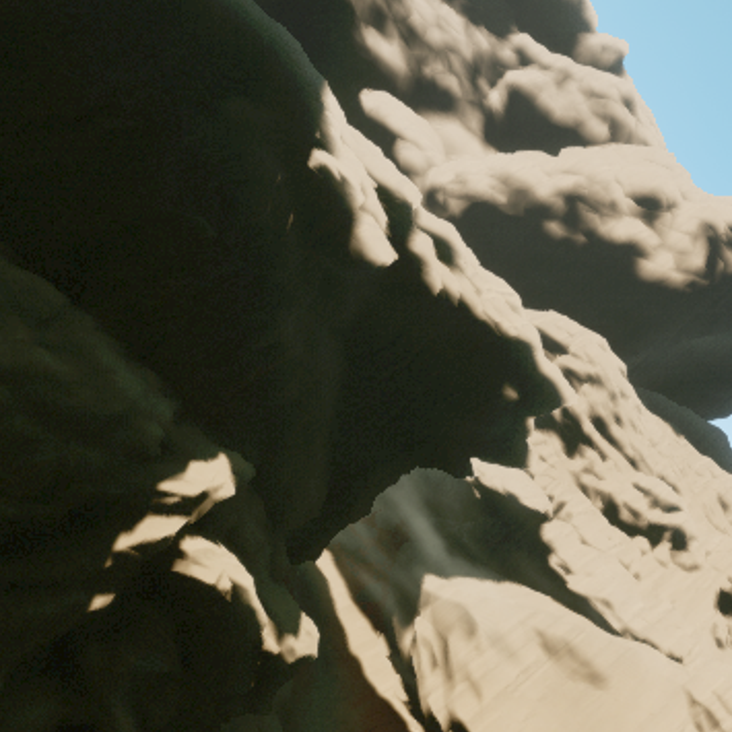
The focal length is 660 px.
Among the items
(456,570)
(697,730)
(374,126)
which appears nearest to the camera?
(697,730)

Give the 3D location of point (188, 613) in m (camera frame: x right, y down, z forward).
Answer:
(-4.37, 6.22, 16.05)

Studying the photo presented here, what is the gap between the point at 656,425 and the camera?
60.2 m

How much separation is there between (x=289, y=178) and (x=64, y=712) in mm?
15401

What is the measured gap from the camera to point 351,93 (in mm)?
80949

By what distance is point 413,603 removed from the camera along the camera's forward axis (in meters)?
38.2

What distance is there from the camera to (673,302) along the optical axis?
69698 millimetres

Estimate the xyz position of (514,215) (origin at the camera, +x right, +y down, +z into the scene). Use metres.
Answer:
(16.20, -15.54, 72.69)

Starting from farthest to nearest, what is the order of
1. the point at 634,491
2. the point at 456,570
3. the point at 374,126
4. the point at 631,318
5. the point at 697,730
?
1. the point at 374,126
2. the point at 631,318
3. the point at 634,491
4. the point at 456,570
5. the point at 697,730

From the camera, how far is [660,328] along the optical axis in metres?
72.1

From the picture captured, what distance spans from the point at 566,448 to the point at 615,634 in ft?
56.9

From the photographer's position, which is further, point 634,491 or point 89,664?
point 634,491

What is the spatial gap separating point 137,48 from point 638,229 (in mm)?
62622

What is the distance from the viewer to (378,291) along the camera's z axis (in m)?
26.1

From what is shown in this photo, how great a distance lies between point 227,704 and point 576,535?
31582mm

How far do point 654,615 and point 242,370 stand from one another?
30685 millimetres

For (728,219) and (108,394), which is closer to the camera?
(108,394)

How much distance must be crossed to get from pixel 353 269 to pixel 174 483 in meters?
9.92

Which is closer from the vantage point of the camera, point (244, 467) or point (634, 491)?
point (244, 467)

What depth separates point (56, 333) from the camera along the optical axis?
16894 millimetres

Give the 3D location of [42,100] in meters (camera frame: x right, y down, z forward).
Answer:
(-8.03, -6.47, 18.47)

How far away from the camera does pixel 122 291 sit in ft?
63.2

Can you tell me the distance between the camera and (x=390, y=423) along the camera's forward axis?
1108 inches
